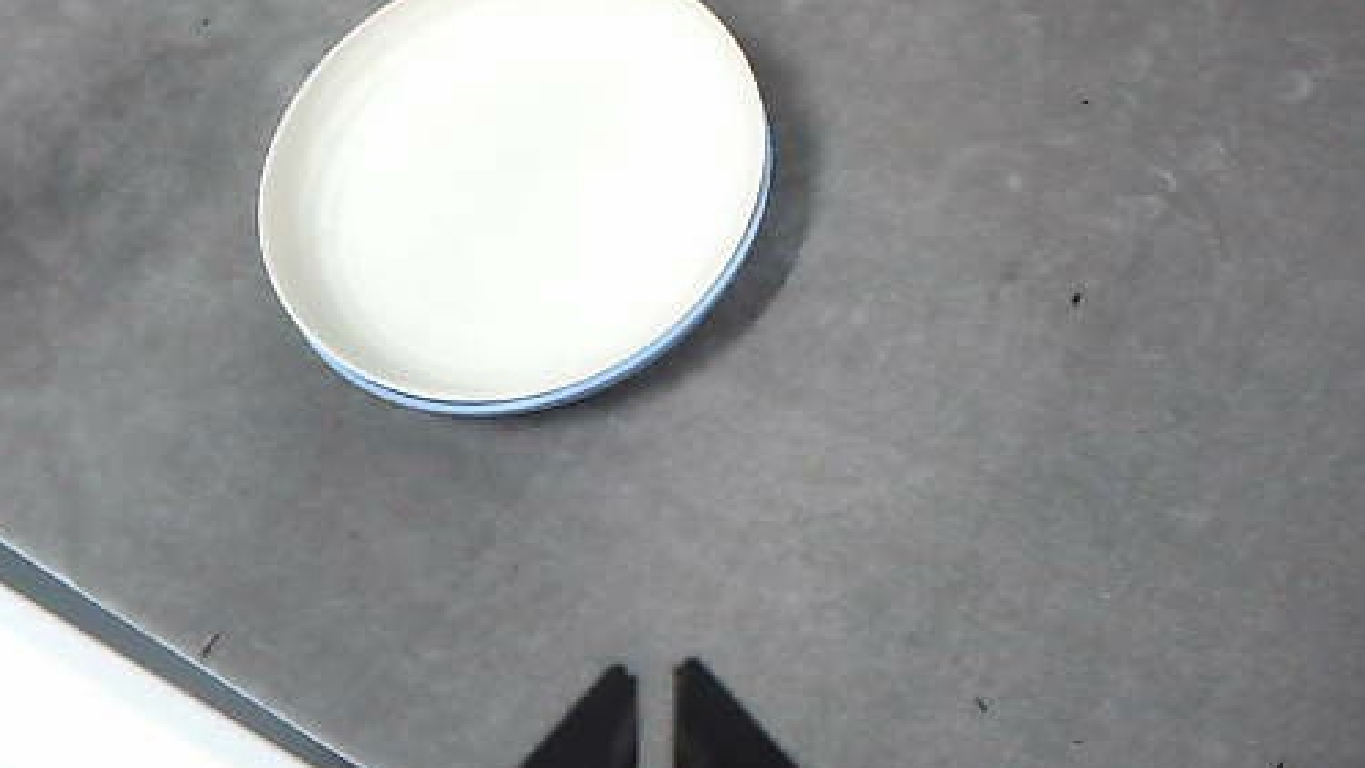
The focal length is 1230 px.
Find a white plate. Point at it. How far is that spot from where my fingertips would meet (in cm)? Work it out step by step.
Where the fingertips would meet: pixel (659, 704), depth ≈ 12.3 cm
White plate: pixel (513, 179), depth ≈ 50.4 cm
Forward = object depth - fingertip depth = 50.4 - 12.3 = 38.1 cm
Right of the fingertips ≈ -5.6 cm
Down from the fingertips ≈ -12.3 cm
Straight-line distance = √(forward² + right² + down²) = √(38.1² + (-5.6)² + (-12.3)²) = 40.4 cm
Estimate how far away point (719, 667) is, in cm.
40.0
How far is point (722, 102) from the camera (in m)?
0.479
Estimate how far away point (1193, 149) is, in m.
0.452
